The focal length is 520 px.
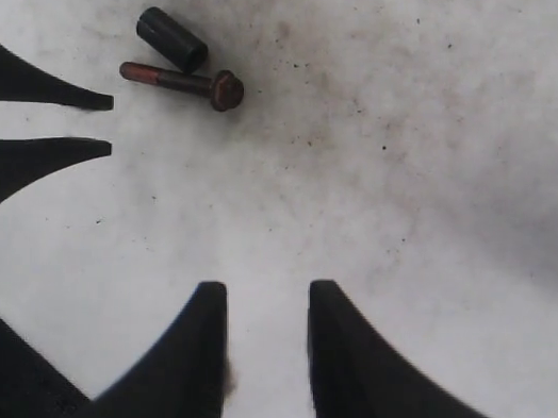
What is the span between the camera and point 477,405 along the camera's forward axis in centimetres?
24.8

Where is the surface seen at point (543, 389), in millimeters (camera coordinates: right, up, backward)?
(114, -77, -234)

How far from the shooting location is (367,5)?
22.2 centimetres

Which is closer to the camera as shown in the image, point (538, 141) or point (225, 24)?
point (538, 141)

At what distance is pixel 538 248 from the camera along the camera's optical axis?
22.0 centimetres

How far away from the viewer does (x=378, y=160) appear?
23.8 centimetres

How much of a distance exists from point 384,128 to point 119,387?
0.183 m

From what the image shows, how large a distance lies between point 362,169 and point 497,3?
0.087 metres

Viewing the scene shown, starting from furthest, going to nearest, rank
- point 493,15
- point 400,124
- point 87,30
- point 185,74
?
point 87,30 → point 185,74 → point 400,124 → point 493,15

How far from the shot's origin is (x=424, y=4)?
0.212 m

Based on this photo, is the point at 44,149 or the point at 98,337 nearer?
the point at 44,149

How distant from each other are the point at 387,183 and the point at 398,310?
61mm

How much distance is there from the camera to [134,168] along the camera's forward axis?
0.298m

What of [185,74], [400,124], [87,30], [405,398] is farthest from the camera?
[87,30]

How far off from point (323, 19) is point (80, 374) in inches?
11.15

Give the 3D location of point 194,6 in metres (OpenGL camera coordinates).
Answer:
(-0.043, 0.102, -0.256)

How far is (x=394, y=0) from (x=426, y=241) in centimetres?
10.7

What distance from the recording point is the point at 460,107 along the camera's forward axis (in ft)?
0.714

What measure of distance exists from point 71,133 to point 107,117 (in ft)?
0.099

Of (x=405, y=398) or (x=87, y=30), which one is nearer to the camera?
(x=405, y=398)

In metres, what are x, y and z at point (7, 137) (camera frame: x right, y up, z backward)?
(-0.176, 0.046, -0.336)

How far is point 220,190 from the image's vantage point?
278 mm

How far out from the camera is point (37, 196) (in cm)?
33.7
